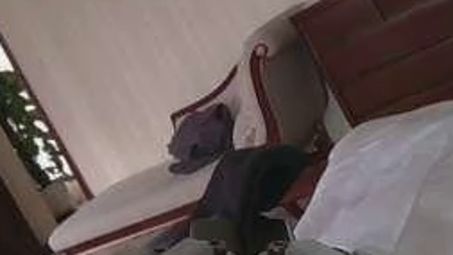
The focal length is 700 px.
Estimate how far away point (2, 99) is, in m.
5.330
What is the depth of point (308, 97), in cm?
360.5
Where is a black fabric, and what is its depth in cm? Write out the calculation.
Pixel: (201, 137)
Edges: (171, 153), (231, 122)
Span in pixels = √((231 − 171)² + (153 − 122)²) = 68 px
True span ≈ 37.1 cm
Distance from the camera = focal length × true span ÷ span in pixels = 700 × 37.1 ÷ 68 = 381.9 cm
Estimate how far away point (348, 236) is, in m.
1.201
